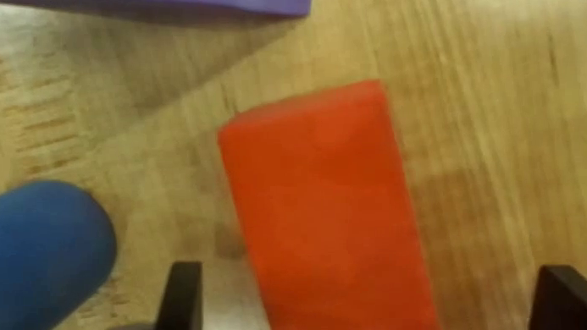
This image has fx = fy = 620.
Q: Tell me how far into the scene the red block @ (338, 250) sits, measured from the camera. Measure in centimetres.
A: 13.2
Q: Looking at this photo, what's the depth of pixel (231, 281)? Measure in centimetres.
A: 18.0
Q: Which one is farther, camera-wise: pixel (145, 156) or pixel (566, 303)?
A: pixel (145, 156)
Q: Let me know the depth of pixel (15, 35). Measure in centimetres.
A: 17.6
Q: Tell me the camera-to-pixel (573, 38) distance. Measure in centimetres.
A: 15.9
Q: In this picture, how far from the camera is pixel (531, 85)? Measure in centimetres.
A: 16.1
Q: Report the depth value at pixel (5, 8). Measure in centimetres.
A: 17.5
